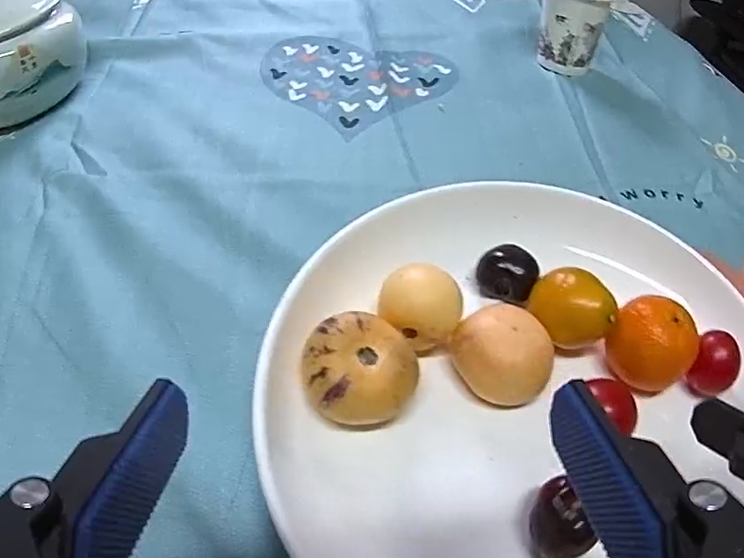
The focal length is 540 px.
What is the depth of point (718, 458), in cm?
20.4
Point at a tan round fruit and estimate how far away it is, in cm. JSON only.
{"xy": [359, 369], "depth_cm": 19.7}
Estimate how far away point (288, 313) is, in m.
0.216
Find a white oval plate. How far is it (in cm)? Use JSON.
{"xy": [399, 524], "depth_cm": 18.4}
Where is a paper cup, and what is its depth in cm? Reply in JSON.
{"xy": [574, 8], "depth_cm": 43.3}
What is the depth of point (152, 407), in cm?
9.9
